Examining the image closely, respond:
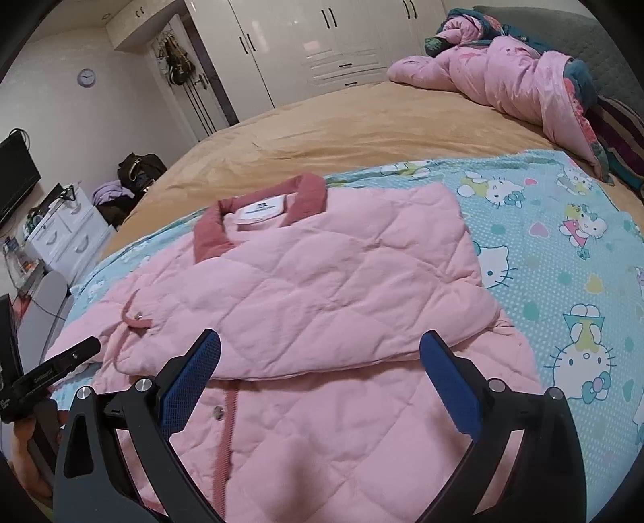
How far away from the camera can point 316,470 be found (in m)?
0.130

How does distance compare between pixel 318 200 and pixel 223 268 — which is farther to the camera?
pixel 318 200

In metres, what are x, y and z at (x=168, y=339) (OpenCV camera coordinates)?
(-0.162, 0.080, 0.217)

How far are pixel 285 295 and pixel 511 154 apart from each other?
51.4 cm

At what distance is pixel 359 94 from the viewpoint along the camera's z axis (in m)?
1.020

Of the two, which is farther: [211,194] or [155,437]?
[211,194]

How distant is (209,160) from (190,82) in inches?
86.36

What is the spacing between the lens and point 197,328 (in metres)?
0.218

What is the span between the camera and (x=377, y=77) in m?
1.844

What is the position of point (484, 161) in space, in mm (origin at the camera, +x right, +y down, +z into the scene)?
(302, -189, 353)

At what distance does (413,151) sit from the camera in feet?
1.451

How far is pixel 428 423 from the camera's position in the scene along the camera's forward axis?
0.431ft

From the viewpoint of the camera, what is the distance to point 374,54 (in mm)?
1663

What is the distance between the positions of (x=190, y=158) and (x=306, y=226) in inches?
45.56

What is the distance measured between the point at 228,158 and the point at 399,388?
2.914 feet

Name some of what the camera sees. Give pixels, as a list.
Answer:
- crumpled pink quilt [503, 81]
- blue cartoon-cat sheet [564, 258]

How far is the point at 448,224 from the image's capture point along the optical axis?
0.720 feet

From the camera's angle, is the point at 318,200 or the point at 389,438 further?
the point at 318,200
